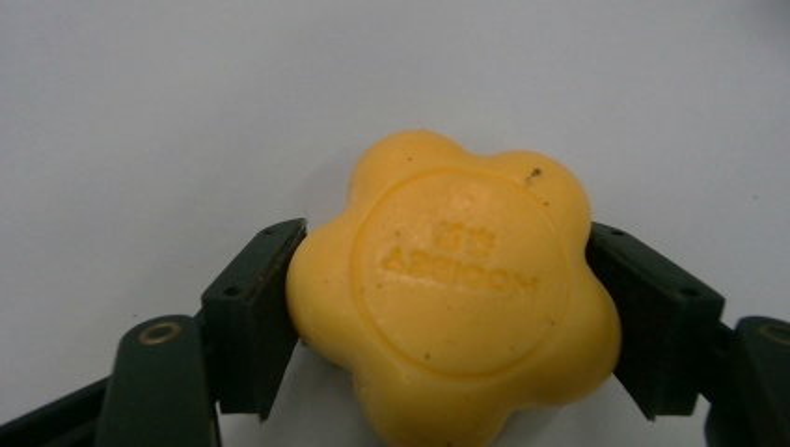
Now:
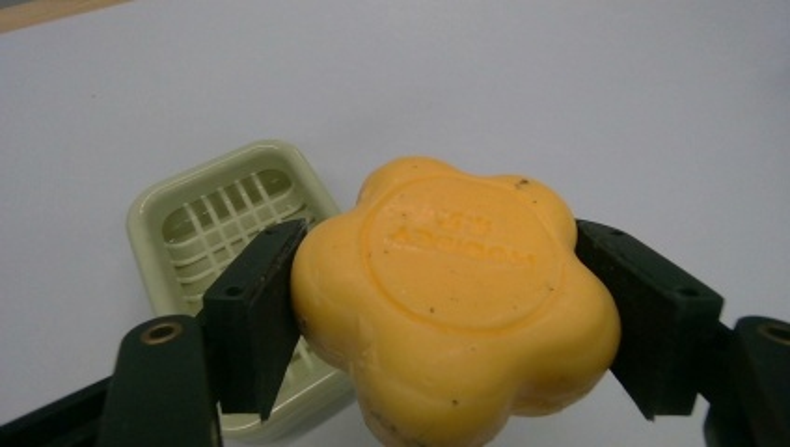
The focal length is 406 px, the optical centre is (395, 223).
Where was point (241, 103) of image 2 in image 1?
out of view
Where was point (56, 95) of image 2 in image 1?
out of view
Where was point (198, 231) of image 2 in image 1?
out of view
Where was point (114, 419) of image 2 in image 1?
on the gripper
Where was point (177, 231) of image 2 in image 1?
out of view
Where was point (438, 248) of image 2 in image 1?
moved
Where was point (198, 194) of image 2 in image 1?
out of view
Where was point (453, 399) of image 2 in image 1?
moved
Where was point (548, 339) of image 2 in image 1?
moved
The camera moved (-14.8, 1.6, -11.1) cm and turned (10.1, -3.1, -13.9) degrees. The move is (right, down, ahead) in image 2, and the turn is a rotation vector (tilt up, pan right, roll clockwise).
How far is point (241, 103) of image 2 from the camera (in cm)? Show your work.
Same point in image 1: out of view, so can't triangulate
Estimated depth ≈ 25.7 cm
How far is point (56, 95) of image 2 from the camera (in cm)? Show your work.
Same point in image 1: out of view, so can't triangulate
Estimated depth ≈ 25.7 cm
